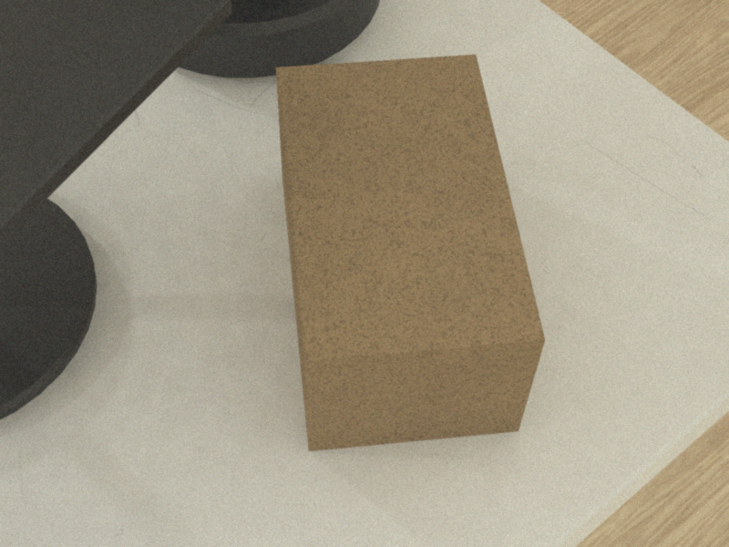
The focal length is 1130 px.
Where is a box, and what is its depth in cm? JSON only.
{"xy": [403, 254], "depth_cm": 40.2}
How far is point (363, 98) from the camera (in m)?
0.45
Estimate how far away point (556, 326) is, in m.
0.47
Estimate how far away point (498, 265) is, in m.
0.40
